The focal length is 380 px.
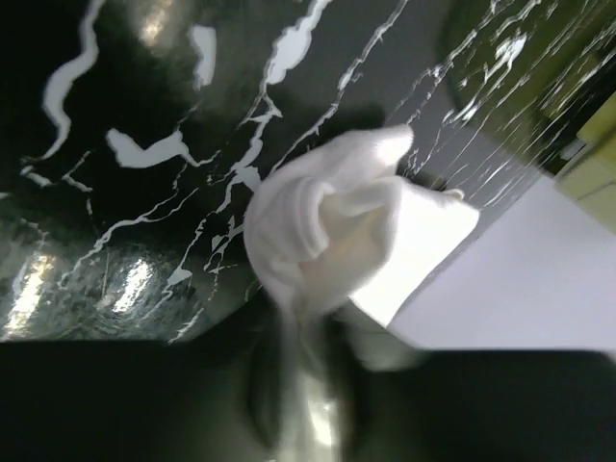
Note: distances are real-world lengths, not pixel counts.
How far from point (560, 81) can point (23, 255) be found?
11.75 inches

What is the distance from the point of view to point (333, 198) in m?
0.111

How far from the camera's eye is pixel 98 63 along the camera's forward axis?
2.16 inches

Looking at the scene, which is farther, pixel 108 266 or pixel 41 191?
pixel 108 266

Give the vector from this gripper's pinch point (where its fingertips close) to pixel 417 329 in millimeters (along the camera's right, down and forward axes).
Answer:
(233, 184, 652)

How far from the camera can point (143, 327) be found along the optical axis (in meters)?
0.120

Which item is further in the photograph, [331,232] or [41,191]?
[331,232]

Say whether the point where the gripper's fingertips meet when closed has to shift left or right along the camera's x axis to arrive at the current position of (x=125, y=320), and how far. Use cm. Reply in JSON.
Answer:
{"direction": "left", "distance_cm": 5.3}

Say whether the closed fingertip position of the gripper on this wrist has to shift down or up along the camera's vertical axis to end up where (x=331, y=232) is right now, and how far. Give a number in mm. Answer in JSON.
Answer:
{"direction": "up", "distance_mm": 20}

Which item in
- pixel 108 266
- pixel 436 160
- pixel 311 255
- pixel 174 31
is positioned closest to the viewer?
pixel 174 31

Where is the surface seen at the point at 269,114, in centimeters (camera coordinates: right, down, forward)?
(-0.9, -2.8, 8.7)

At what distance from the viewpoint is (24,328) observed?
0.279ft

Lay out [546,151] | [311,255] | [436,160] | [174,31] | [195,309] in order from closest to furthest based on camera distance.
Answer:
[174,31] → [311,255] → [195,309] → [436,160] → [546,151]

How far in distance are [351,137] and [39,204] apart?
0.265ft

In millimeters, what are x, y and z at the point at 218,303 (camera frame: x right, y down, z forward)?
(-35, 27, 145)

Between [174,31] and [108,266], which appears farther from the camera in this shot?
[108,266]

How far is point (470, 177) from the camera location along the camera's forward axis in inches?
10.75

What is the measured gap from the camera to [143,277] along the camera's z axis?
101mm

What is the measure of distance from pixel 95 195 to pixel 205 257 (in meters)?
0.046

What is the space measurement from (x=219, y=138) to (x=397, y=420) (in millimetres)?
69

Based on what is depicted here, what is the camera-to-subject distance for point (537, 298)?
0.681 m

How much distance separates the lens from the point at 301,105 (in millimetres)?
92

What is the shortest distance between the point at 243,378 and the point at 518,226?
759 millimetres

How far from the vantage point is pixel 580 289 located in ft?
2.127

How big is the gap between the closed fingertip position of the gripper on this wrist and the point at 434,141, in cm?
8.8

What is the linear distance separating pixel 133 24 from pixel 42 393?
50 millimetres

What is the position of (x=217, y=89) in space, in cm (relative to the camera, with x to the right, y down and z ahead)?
(-1.8, -2.8, 7.2)
